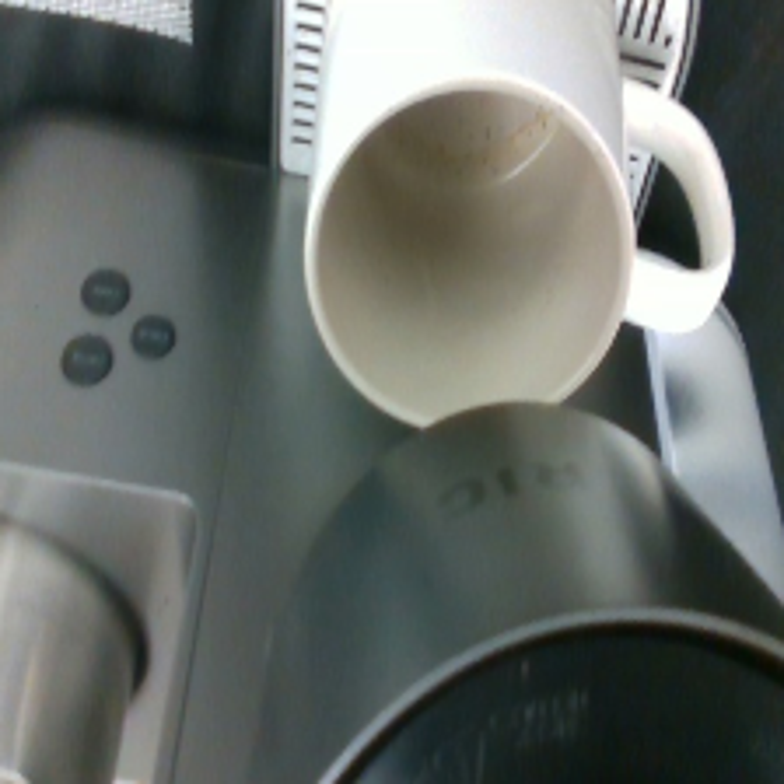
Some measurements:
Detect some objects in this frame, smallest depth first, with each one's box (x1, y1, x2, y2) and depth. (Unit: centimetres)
1. metal cylinder: [252, 406, 784, 784], 11.6 cm
2. metal cylinder: [0, 522, 144, 784], 28.3 cm
3. white mug: [304, 0, 735, 427], 32.3 cm

